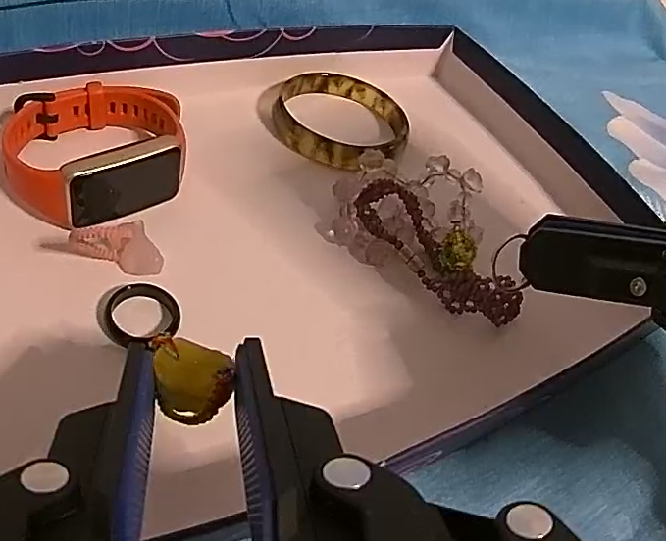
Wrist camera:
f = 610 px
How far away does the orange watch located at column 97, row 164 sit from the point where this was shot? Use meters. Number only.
0.17
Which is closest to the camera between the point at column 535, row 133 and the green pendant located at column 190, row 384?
green pendant located at column 190, row 384
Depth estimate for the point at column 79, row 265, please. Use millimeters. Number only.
175
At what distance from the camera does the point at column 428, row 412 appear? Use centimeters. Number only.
18
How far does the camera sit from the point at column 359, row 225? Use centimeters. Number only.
21
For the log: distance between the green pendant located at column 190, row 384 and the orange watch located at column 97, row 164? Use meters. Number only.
0.09
